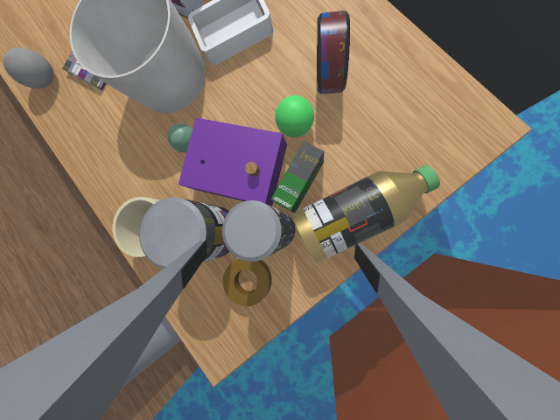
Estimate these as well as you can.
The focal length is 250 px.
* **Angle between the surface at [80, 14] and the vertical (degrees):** 1
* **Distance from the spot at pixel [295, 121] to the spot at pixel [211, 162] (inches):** 5
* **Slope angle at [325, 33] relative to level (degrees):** 6
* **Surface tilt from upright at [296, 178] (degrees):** 90
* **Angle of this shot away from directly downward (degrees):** 10
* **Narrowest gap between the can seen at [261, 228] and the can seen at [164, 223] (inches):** 1
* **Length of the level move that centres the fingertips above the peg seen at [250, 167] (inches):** 4
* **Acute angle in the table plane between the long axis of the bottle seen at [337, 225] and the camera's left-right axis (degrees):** 26
